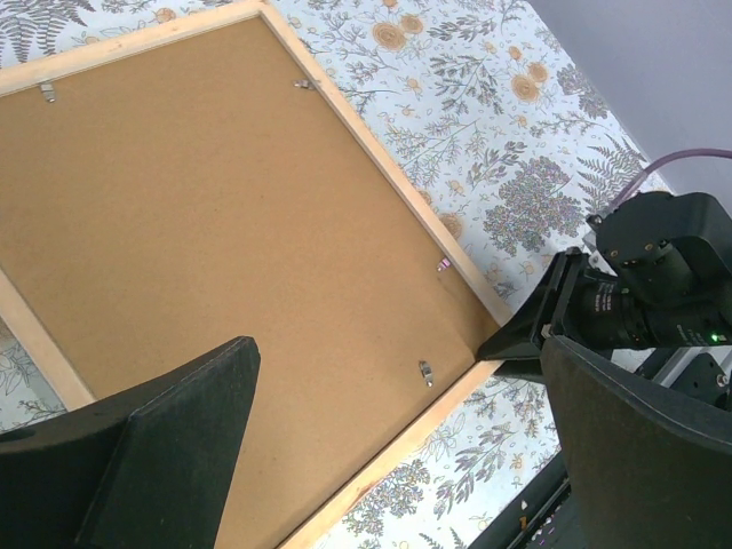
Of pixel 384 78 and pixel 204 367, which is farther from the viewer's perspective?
pixel 384 78

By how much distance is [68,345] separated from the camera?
373 millimetres

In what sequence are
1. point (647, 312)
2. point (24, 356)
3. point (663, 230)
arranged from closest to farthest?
point (663, 230)
point (647, 312)
point (24, 356)

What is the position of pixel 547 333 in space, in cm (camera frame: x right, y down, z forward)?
(14.3, 4.6, 37.4)

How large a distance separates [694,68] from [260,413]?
0.663 m

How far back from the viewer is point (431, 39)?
0.585 meters

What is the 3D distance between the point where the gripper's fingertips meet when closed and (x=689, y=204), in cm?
22.7

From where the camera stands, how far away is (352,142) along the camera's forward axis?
0.499 meters

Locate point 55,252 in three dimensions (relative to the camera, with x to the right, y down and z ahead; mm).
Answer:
(-234, -17, 391)

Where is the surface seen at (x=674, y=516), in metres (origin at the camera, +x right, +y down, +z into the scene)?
(0.049, 0.038, 0.073)

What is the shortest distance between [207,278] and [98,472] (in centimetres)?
35.5

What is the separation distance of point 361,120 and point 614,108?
0.422 m

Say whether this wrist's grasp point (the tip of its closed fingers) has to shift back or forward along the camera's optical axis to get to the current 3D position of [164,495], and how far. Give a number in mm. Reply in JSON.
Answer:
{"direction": "back", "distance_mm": 56}

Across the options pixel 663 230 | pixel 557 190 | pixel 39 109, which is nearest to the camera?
pixel 663 230

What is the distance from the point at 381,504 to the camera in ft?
1.300

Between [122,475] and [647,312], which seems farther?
[647,312]

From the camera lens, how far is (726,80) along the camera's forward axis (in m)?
0.575

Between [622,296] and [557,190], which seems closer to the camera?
[622,296]

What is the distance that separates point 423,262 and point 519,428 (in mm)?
182

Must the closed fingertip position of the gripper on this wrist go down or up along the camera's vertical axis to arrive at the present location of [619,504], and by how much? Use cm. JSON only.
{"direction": "down", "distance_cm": 2.5}

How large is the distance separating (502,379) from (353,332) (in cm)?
15.3

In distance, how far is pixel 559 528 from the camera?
1.409 ft

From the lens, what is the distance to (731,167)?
2.031 ft

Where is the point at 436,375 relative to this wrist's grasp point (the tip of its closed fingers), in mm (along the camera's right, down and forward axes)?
(53, 71, 291)

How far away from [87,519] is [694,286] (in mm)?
332

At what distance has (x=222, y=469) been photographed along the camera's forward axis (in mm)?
121

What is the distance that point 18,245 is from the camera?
386 millimetres
